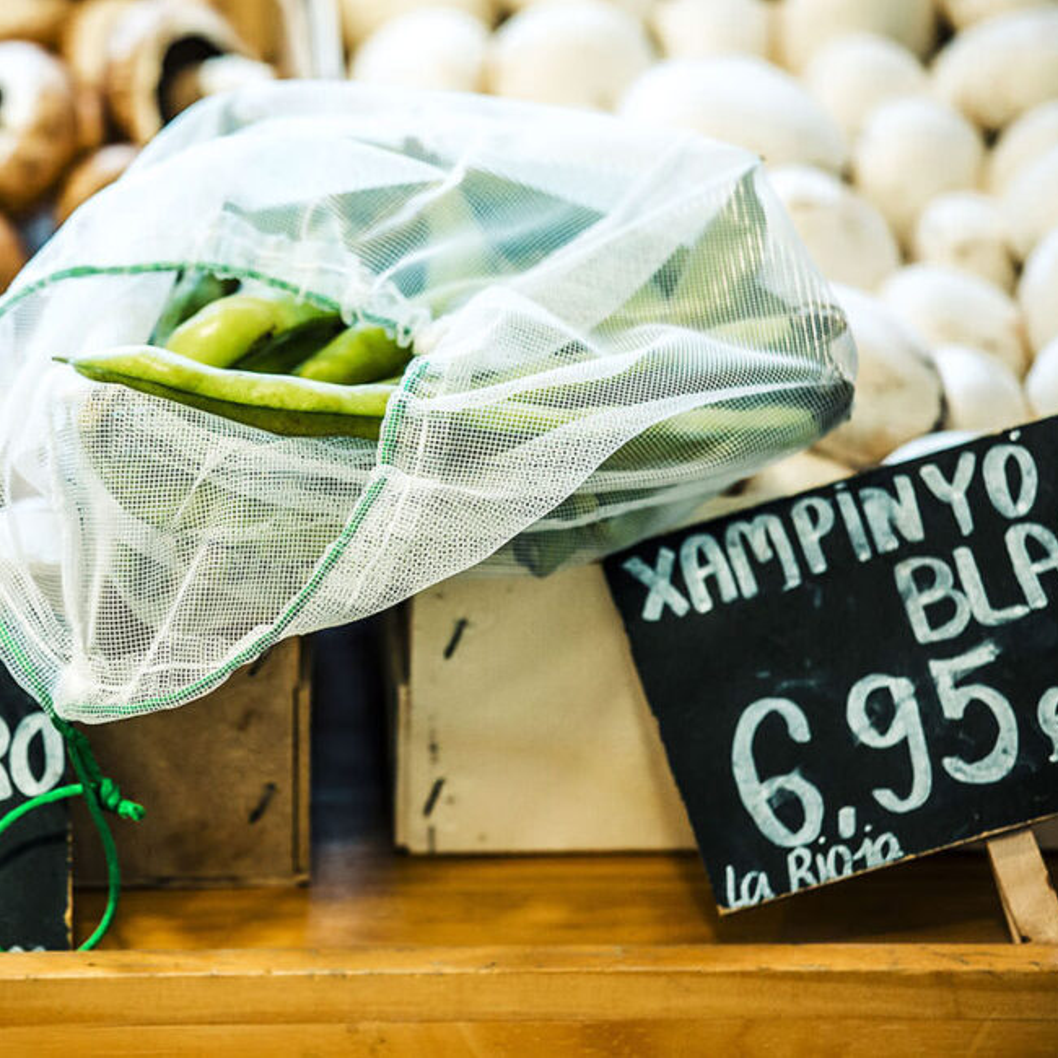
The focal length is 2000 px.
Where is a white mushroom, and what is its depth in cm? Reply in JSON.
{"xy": [738, 108], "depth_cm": 63.9}
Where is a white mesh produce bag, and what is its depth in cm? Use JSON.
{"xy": [484, 437], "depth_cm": 43.2}
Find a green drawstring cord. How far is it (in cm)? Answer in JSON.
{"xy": [98, 811], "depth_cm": 48.6}
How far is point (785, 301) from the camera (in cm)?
47.5
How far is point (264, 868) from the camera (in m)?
0.513
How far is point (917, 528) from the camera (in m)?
0.488
